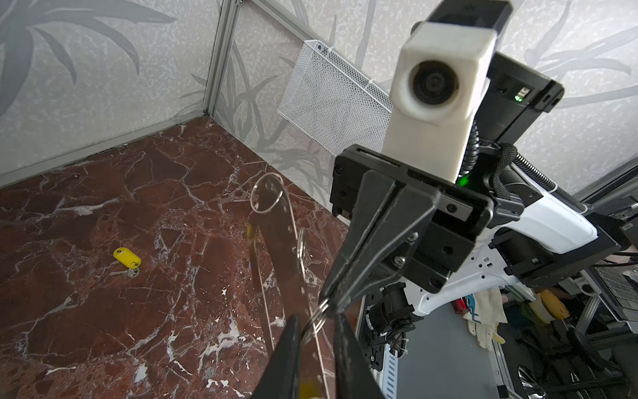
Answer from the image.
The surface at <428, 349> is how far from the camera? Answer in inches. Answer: 24.8 in
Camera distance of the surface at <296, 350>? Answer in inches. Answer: 2.9 in
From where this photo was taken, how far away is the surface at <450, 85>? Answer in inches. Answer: 3.8 in
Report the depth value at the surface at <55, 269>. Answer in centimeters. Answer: 35.2 cm
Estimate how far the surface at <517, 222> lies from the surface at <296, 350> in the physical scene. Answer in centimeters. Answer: 32.5 cm
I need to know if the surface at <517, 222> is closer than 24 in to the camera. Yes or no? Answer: yes
